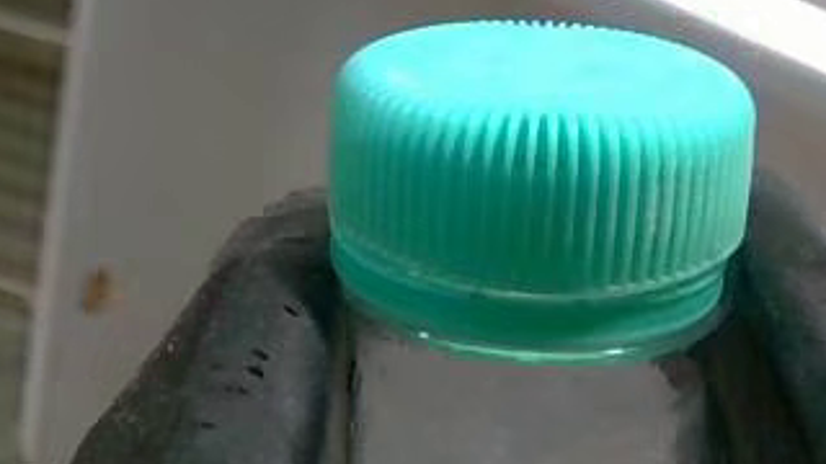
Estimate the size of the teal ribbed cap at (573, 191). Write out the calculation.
Real span: about 2.9 cm
Edge pixels: (332, 178), (747, 201)
Span in the image = sqrt((747 - 332)^2 + (201 - 178)^2) = 416 px
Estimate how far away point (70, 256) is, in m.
0.317
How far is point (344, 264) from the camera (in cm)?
7.4
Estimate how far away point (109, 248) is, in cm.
32.0
